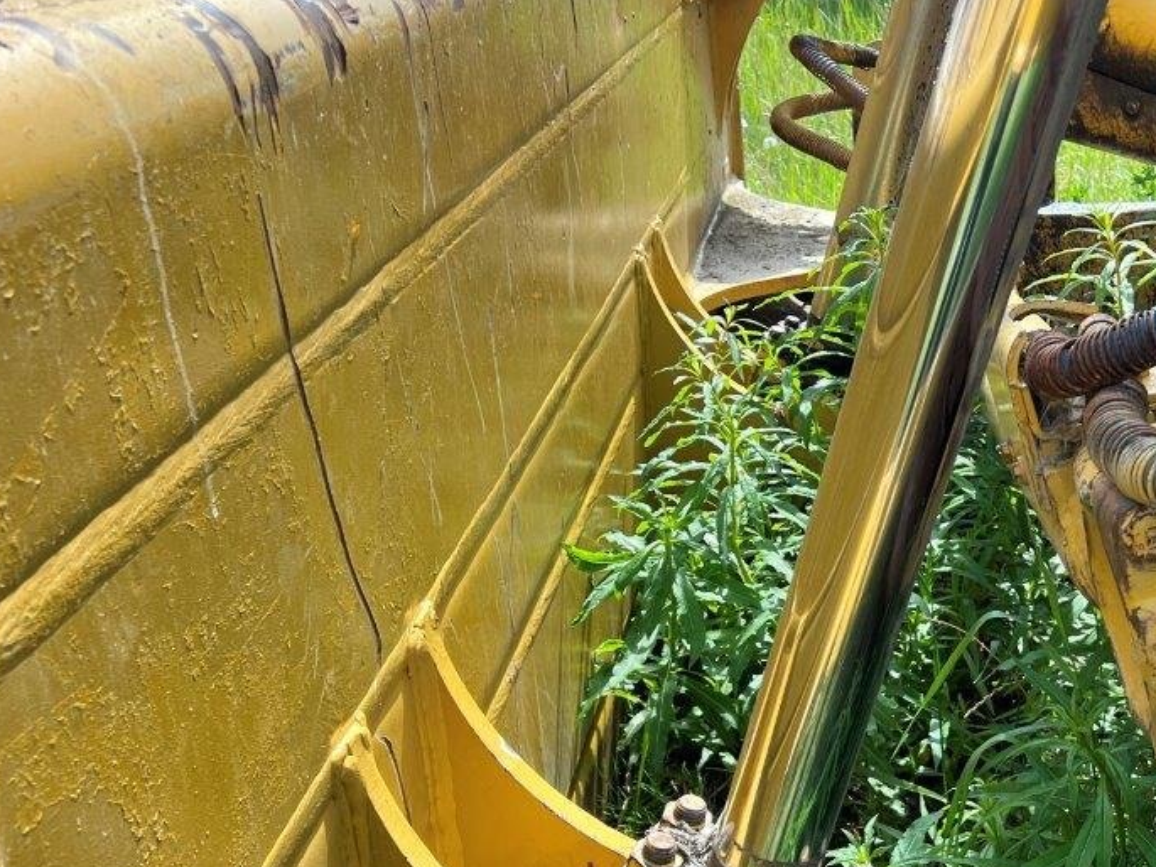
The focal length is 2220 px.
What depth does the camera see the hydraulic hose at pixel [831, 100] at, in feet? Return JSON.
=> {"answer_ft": 12.7}
